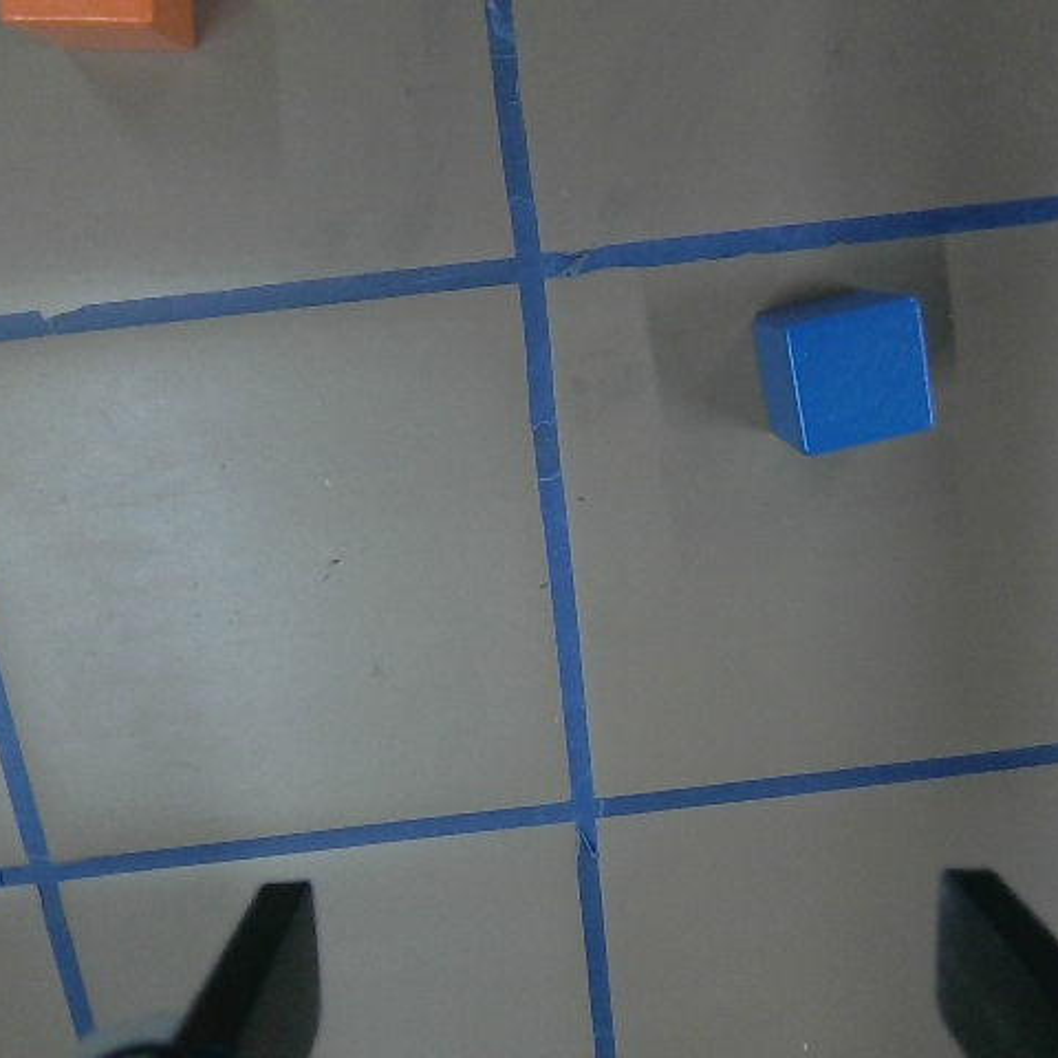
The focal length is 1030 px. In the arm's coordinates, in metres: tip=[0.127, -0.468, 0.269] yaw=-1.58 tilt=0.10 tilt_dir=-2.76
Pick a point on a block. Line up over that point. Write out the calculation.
Block: at (845, 380)
Spot straight below the gripper: (549, 535)
Offset right in the picture ≈ 0.106 m
Offset up in the picture ≈ 0.065 m
Picture right, in the arm's axes = (cos(yaw), sin(yaw)) = (cos(-1.58), sin(-1.58)) = (-0.009, -1.000)
Picture up, in the arm's axes = (-sin(yaw), cos(yaw)) = (1.000, -0.009)
Move = offset right × picture right + offset up × picture up = 0.106 × (-0.009, -1.000) + 0.065 × (1.000, -0.009) = (0.064, -0.107) m
Target = tip + move = (0.127, -0.468) + (0.064, -0.107) = (0.191, -0.575) m
Length of the move = √(0.064² + (-0.107)²) = 0.125 m
Already lined up (within 0.02 m)? 0.125 ≥ 0.02, so no
